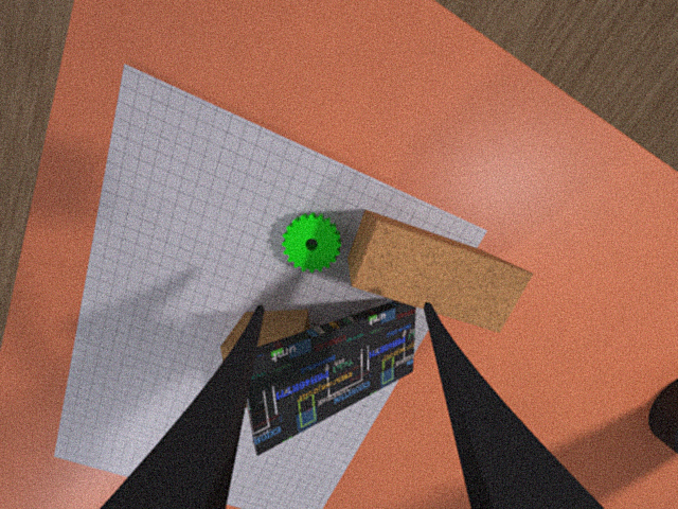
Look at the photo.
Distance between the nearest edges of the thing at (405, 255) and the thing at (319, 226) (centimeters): 0.8
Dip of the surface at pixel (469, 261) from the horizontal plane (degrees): 0
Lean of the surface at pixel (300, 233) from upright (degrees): 90
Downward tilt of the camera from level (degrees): 75
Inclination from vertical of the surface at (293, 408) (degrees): 60
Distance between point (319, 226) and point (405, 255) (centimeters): 6.1
